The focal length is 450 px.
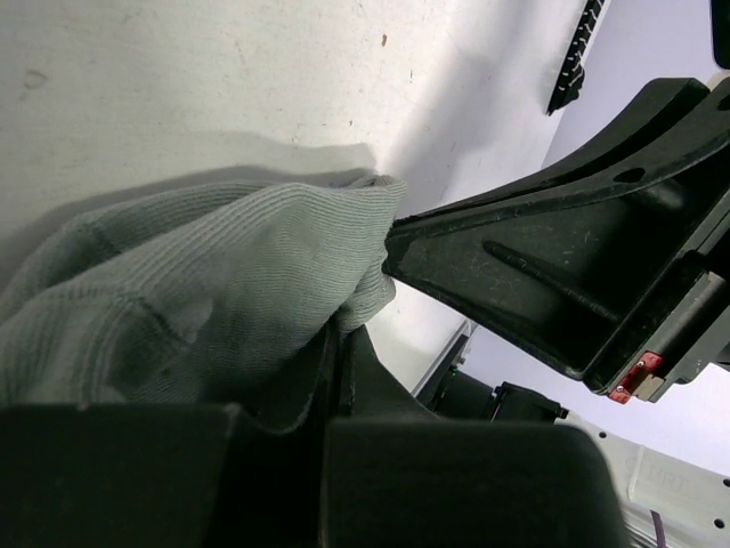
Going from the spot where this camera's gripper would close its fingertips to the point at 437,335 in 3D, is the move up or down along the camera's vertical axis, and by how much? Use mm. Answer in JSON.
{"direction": "down", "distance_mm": 38}

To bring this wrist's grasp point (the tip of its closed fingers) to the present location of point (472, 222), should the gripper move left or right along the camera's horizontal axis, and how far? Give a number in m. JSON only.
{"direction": "right", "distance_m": 0.040}

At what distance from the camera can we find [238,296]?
0.314 ft

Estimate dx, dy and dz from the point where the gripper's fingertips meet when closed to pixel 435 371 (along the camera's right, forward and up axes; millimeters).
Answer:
(89, 368, -92)

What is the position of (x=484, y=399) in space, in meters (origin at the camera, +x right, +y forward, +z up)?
(0.141, 0.521, -0.143)

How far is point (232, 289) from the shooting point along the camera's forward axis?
0.09m

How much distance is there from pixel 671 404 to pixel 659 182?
0.73 m

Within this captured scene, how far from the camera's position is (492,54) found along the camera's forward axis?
0.21 m

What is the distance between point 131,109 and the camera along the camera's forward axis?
64mm

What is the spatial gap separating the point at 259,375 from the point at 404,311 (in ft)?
0.53

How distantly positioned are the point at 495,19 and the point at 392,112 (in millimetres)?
91

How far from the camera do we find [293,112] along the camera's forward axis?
9.7 cm

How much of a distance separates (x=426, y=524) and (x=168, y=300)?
0.05 m

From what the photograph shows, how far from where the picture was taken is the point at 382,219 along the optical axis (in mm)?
125

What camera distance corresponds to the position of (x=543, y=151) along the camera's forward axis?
57.8cm

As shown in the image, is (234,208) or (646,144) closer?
(234,208)

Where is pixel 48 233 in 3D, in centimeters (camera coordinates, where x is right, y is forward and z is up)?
(-4.3, 6.1, 0.6)

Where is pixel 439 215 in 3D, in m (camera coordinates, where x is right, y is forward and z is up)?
(0.025, 0.146, 0.020)

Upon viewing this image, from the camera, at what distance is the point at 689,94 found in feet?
0.46

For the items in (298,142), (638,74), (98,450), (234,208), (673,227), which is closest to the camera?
(98,450)

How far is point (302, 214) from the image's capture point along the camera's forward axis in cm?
9.8

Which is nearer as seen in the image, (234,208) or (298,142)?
(234,208)

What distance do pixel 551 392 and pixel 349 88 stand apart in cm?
79.0

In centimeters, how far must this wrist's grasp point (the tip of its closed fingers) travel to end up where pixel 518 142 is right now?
29.8

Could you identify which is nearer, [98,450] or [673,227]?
[98,450]

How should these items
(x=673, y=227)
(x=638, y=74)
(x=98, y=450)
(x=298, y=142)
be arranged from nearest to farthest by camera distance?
(x=98, y=450), (x=298, y=142), (x=673, y=227), (x=638, y=74)

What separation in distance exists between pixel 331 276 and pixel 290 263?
16 millimetres
